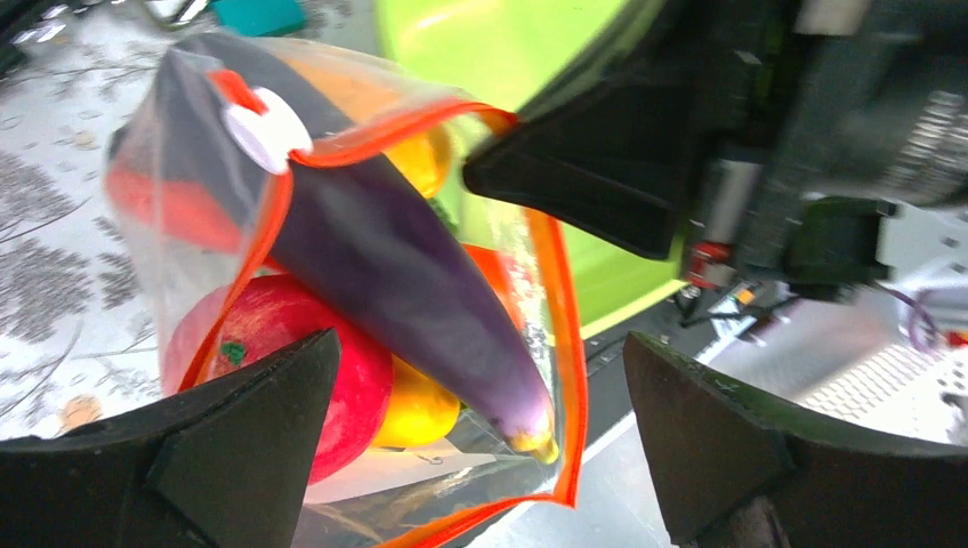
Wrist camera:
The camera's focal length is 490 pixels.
[request] Please estimate how far the red apple lies ahead of the gripper tips along its pointing axis.
[reply] 5 mm
[request] Is the red apple on the left or right of the gripper as seen in the photo?
[reply] left
